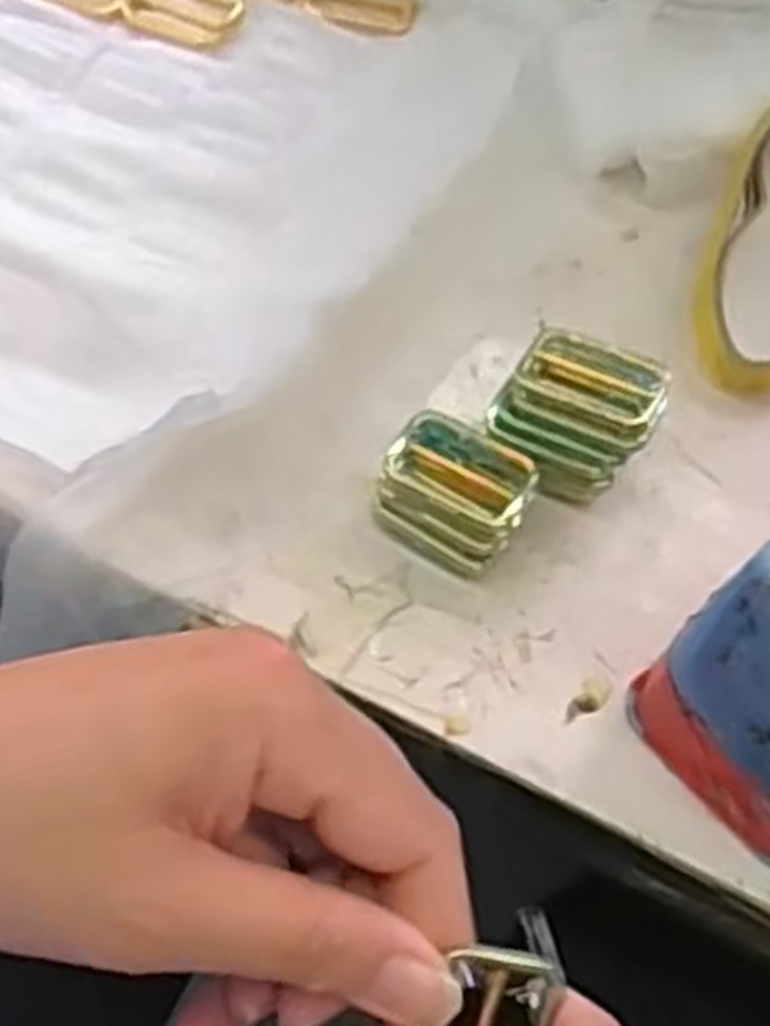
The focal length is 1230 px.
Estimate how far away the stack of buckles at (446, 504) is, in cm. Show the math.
Edges: (387, 450), (518, 528)
Real size: about 4.8 cm
Apparent size = sqrt((518 - 387)^2 + (528 - 450)^2) = 152 px
Depth = focal length * real size / apparent size = 1230 * 4.8 / 152 = 38.8 cm
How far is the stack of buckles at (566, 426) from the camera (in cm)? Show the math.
Edges: (634, 354), (541, 492)
Real size: about 5.2 cm
Apparent size = sqrt((634 - 541)^2 + (492 - 354)^2) = 166 px
Depth = focal length * real size / apparent size = 1230 * 5.2 / 166 = 38.5 cm
